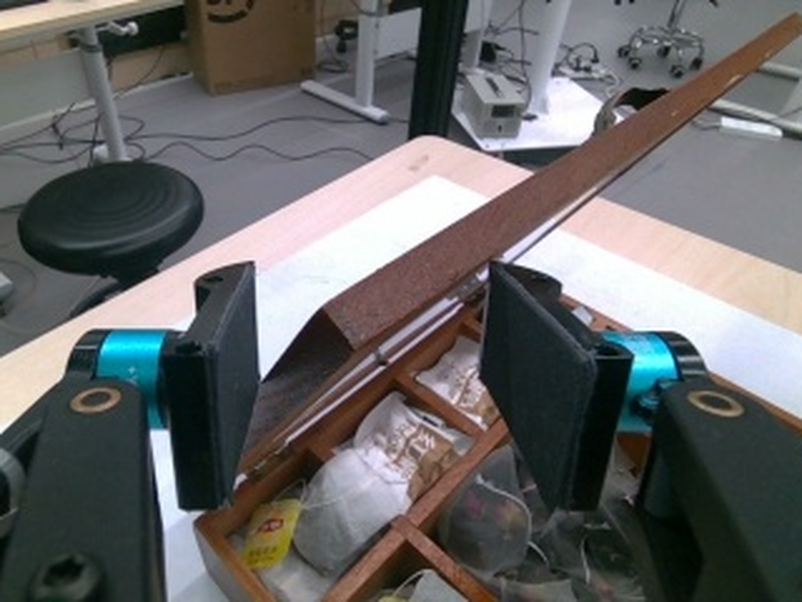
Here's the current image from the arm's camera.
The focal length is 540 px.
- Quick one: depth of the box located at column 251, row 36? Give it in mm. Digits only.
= 2332
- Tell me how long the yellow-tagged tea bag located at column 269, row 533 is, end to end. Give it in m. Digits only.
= 0.029
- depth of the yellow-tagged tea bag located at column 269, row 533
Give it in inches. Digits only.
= 9.3
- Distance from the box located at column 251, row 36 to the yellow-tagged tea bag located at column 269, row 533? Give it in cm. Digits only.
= 244.7
